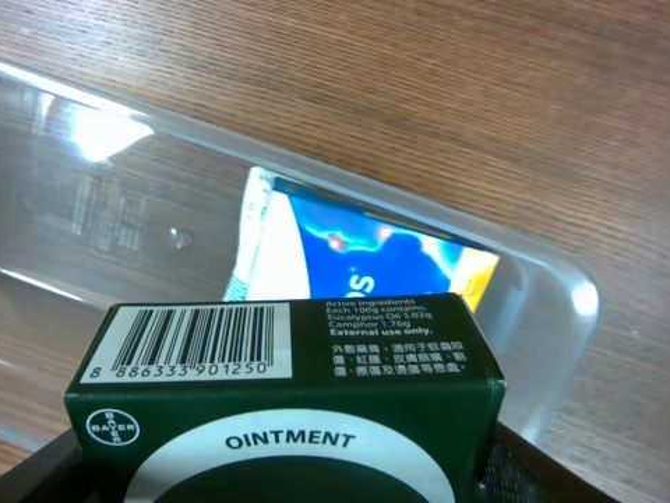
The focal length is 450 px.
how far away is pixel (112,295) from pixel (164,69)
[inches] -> 5.0
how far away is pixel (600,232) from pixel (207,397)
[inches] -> 8.9
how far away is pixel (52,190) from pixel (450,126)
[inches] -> 8.4
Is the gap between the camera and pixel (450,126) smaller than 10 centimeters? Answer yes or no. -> No.
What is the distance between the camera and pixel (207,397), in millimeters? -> 65
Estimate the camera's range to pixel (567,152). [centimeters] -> 22.3
